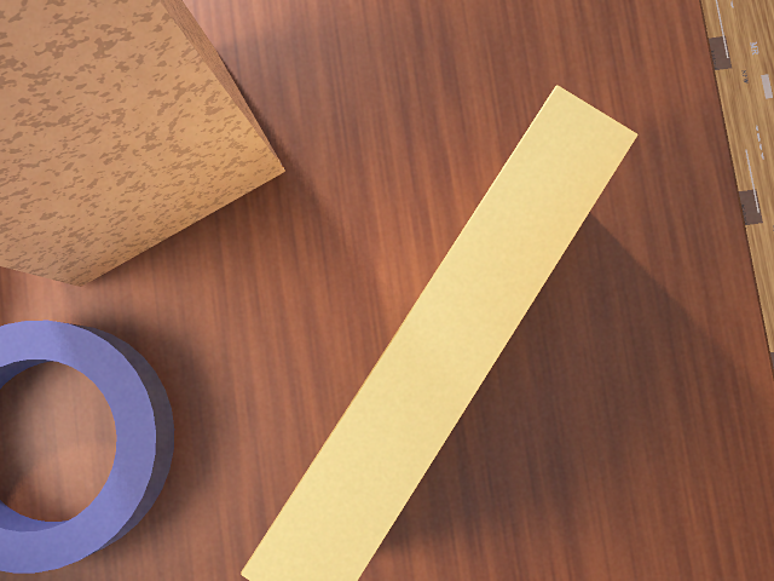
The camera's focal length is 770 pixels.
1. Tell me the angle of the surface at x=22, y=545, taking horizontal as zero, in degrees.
Approximately 0 degrees.
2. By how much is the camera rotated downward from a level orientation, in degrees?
Approximately 82 degrees.
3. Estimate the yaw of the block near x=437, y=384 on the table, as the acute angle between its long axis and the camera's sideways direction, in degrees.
Approximately 57 degrees.
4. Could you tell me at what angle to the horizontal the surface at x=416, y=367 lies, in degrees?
Approximately 0 degrees.
